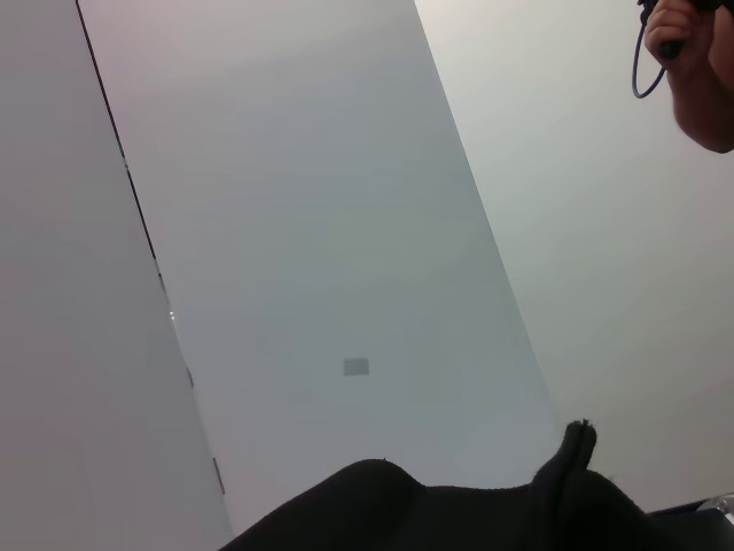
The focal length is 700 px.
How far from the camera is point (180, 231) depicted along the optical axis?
897mm

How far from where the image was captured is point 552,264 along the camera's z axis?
0.874 metres

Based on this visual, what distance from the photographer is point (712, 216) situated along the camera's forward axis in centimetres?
86.3

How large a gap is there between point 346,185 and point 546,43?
302 millimetres

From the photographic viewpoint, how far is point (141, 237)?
88.9 centimetres

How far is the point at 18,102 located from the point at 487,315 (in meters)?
0.573

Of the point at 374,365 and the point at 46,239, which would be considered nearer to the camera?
the point at 46,239

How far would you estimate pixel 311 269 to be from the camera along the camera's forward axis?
0.874m

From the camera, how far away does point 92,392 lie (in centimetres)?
71.7

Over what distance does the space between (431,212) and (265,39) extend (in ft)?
1.016

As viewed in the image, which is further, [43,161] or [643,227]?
[643,227]

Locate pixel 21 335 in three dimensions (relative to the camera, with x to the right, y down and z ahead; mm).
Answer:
(-310, 52, 648)

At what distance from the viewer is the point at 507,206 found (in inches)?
34.84

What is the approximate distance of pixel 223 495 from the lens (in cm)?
87.7

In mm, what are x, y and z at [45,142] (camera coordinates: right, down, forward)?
(-344, -149, 772)

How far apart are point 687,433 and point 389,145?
0.507 metres

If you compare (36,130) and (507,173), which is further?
(507,173)

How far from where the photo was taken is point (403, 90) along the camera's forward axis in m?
0.869

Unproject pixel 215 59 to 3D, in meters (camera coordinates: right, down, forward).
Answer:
(-0.186, -0.283, 0.907)

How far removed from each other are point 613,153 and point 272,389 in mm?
513

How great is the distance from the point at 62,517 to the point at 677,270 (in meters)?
0.736
